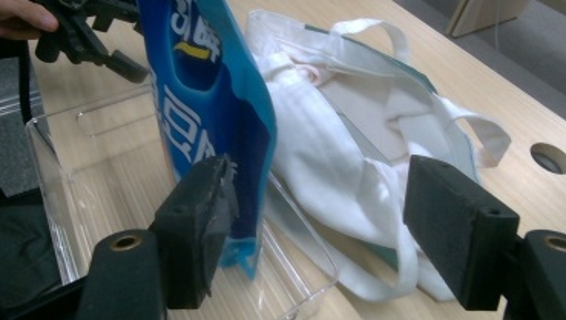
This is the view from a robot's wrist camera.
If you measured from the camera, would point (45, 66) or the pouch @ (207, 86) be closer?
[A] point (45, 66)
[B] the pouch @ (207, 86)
[B] the pouch @ (207, 86)
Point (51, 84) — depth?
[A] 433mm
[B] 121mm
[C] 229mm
[A] 433mm
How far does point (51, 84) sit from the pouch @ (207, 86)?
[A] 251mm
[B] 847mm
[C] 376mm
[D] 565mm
[C] 376mm
